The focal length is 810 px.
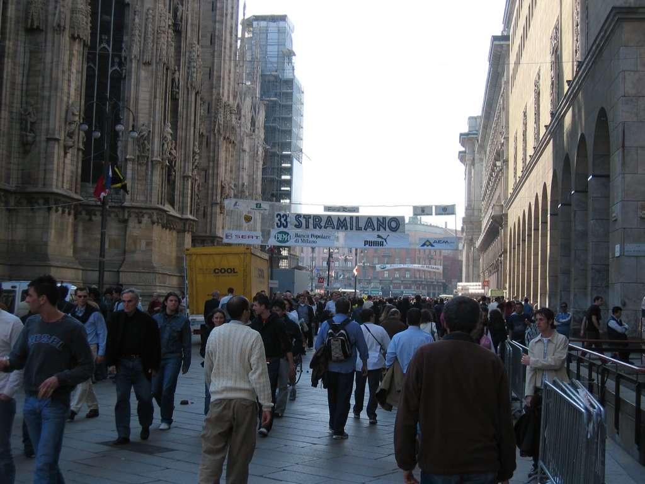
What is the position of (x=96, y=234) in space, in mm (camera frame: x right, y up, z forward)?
(-8153, 283, 29203)

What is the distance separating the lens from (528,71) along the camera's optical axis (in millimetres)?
44938

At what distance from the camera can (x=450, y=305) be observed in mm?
4816

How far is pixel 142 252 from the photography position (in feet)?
98.7

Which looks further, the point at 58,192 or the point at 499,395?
the point at 58,192

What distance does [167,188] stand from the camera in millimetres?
34500

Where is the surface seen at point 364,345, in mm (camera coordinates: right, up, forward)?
(568, -1404, 10992)

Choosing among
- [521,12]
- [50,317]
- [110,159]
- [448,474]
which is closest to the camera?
[448,474]

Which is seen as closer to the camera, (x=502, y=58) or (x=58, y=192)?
(x=58, y=192)

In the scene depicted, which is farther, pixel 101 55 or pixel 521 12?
pixel 521 12

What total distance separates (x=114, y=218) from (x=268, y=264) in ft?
20.5

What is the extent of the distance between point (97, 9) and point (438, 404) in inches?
1149

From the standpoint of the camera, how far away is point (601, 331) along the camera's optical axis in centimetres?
2011

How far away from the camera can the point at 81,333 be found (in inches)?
249

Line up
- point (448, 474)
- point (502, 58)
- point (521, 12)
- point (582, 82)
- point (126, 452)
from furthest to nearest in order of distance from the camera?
point (502, 58) > point (521, 12) > point (582, 82) > point (126, 452) > point (448, 474)

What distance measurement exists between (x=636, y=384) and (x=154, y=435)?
5.85 m

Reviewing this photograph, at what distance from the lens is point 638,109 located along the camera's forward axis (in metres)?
19.2

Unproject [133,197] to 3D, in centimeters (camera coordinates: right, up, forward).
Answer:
(-698, 164, 3002)

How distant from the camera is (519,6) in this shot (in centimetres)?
5331

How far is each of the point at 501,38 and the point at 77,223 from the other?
1778 inches

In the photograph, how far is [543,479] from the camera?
752 centimetres

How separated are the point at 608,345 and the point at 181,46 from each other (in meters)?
24.2

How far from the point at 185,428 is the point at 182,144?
26381 millimetres
